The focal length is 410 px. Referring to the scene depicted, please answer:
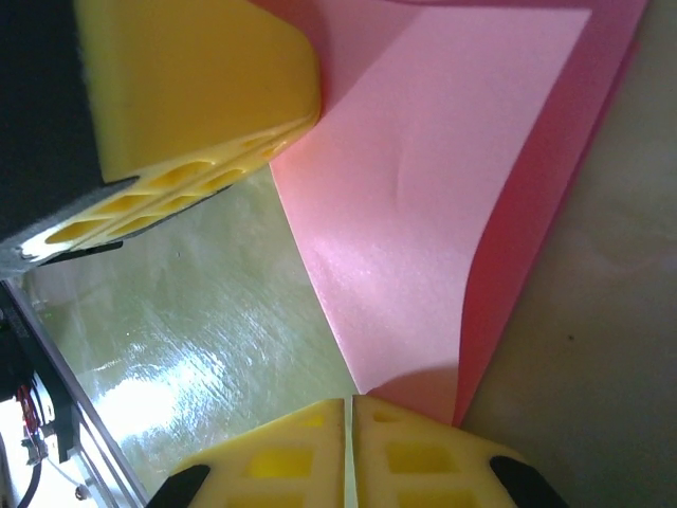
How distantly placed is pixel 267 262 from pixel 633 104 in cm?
8.2

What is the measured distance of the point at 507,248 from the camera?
6.5cm

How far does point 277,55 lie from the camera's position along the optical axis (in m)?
0.069

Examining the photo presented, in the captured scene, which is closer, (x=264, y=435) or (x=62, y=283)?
(x=264, y=435)

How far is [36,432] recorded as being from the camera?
0.322 m

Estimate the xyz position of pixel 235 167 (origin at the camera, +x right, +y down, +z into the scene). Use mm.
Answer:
(-21, -18, 83)

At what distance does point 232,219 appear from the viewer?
0.113 m

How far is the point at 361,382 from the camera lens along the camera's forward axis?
92mm

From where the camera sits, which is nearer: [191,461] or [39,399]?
[191,461]

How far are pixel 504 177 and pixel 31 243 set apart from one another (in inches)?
2.98

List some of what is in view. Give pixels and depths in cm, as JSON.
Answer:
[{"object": "paper", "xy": [443, 191], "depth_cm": 7.0}]

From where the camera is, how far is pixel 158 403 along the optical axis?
17.5cm

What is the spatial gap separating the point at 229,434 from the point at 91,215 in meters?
0.099

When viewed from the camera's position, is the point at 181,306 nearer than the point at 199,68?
No

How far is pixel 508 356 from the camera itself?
0.224 feet

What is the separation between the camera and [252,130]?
0.067 meters

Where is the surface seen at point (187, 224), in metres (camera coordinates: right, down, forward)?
(-0.049, -0.009, 0.130)

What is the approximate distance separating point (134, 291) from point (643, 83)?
0.175 metres
